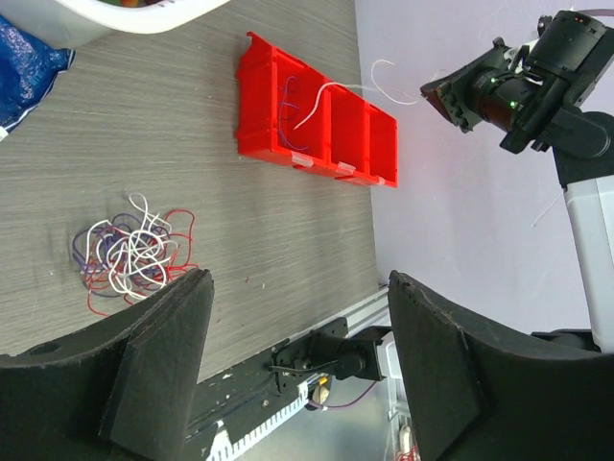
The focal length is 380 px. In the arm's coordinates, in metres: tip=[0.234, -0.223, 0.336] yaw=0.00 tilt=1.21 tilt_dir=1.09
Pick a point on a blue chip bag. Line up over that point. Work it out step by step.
Blue chip bag: at (31, 64)
Spot straight below the gripper: (35, 273)
Gap right in the image ~ -0.026 m
Gap up in the image ~ 0.179 m
Image right, in the arm's axes = (cos(yaw), sin(yaw)) = (cos(0.00), sin(0.00)) = (1.000, 0.000)
Image up, in the arm's axes = (-sin(yaw), cos(yaw)) = (0.000, 1.000)
Move = gap right * image right + gap up * image up = -0.026 * (1.000, 0.000) + 0.179 * (0.000, 1.000) = (-0.026, 0.179) m
New position = tip + move = (0.234, -0.223) + (-0.026, 0.179) = (0.208, -0.044) m
Distance to move = sqrt((-0.026)**2 + 0.179**2) = 0.181 m
Already lined up (within 0.02 m)? 0.181 >= 0.02, so no
